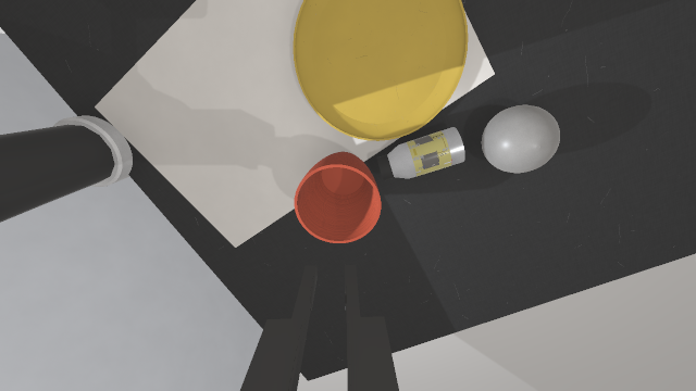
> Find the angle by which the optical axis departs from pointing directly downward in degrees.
23
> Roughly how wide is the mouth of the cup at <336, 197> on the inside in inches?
3
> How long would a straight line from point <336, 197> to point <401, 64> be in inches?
7
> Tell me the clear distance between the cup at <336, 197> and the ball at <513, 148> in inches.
5
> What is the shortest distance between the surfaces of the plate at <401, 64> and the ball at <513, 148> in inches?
2
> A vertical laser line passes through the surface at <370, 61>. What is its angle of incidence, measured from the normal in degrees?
0
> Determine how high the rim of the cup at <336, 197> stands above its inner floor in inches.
4
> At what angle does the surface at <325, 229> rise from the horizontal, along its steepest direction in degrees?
87
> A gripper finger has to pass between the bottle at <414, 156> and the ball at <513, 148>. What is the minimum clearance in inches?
1
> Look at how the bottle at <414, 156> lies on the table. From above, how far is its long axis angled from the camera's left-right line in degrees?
19
